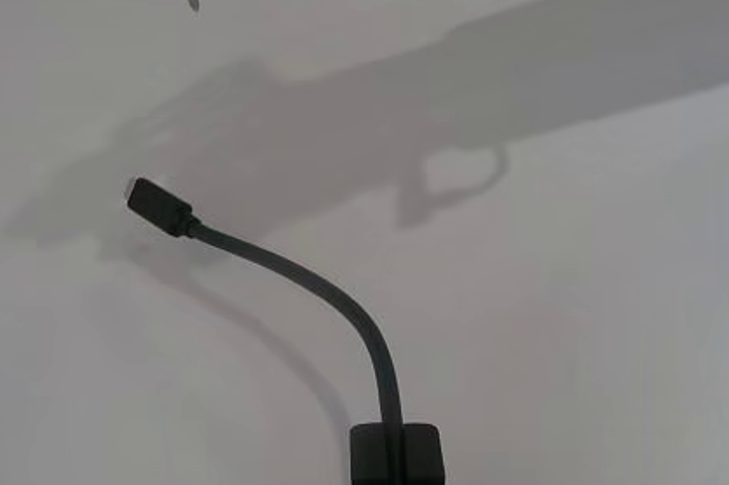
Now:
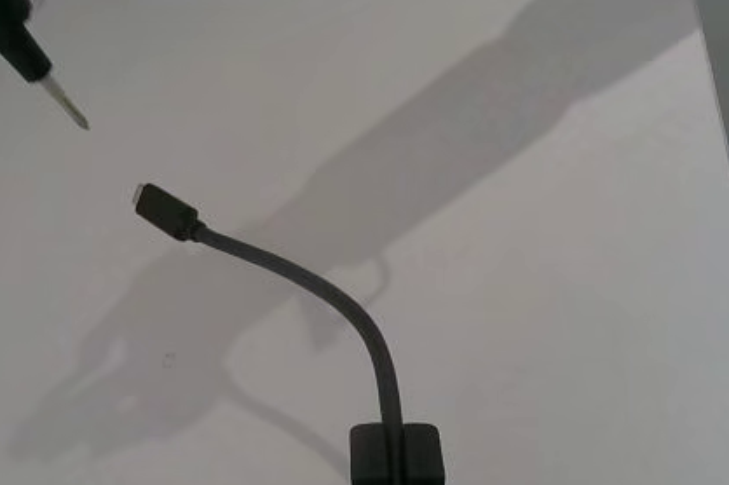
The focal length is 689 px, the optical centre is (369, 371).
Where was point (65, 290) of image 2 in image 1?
[55, 141]
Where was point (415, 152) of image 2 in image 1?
[502, 85]
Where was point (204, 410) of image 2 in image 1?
[199, 318]
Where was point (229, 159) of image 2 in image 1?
[279, 40]
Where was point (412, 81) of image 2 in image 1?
[511, 5]
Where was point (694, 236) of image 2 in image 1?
out of view
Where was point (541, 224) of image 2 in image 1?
[636, 201]
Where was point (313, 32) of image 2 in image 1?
out of view
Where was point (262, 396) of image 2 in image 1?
[271, 318]
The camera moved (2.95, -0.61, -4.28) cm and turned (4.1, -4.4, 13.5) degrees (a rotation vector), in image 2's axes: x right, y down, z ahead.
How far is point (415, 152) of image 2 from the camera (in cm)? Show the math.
Same point in image 1: (502, 85)
Lens distortion: small
Without the rotation = (502, 85) rotated by (-4.1, 4.4, -13.5) degrees = (488, 109)
Disparity in x = 488 − 415 = 73 px
Pixels from centre = 488 − 369 = 119 px
Depth = (focal length × move right − pixels from centre × move ahead) / disparity = (689 × 2.95 − 119 × (-4.28)) / 73 = (2032.55 − (-509.32)) / 73 = 2541.87 / 73 = 34.8 cm
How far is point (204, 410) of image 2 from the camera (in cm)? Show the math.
Same point in image 1: (199, 318)
Lens distortion: small
Without the rotation = (199, 318) rotated by (-4.1, 4.4, -13.5) degrees = (252, 402)
Disparity in x = 252 − 204 = 48 px
Pixels from centre = 252 − 369 = -117 px
Depth = (focal length × move right − pixels from centre × move ahead) / disparity = (689 × 2.95 − (-117) × (-4.28)) / 48 = (2032.55 − 500.76) / 48 = 1531.79 / 48 = 31.9 cm
